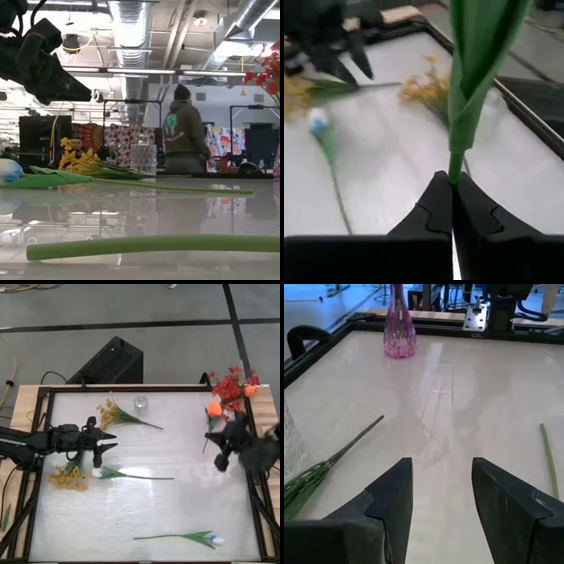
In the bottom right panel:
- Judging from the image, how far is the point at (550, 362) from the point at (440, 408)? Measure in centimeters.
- approx 26.9 cm
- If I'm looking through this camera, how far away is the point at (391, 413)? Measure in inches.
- 14.8 in.
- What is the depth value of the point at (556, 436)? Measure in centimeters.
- Estimated at 33.7 cm.
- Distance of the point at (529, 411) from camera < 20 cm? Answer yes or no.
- no
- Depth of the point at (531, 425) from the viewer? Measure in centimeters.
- About 35.5 cm.
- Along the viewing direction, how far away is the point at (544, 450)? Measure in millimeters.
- Maybe 317 mm.
